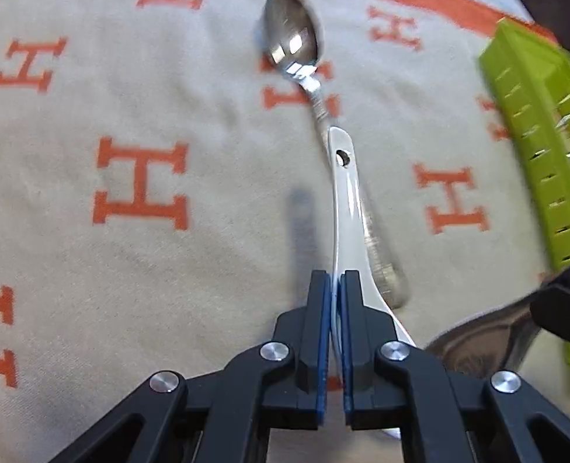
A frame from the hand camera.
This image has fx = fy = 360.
Q: Depth of the spot at pixel (218, 240) from the viewer? A rough figure will do.
A: The camera is 15 centimetres from the spot at pixel (218, 240).
Q: Depth of the spot at pixel (56, 101) from the viewer? A rough figure will do.
A: The camera is 15 centimetres from the spot at pixel (56, 101).
Q: Depth of the spot at pixel (351, 446) from the viewer? A rough figure will do.
A: The camera is 13 centimetres from the spot at pixel (351, 446).
Q: Depth of the spot at pixel (371, 122) from the viewer? A rough figure will do.
A: The camera is 19 centimetres from the spot at pixel (371, 122).
Q: Depth of the spot at pixel (503, 229) from the viewer? A rough figure will do.
A: The camera is 19 centimetres from the spot at pixel (503, 229).
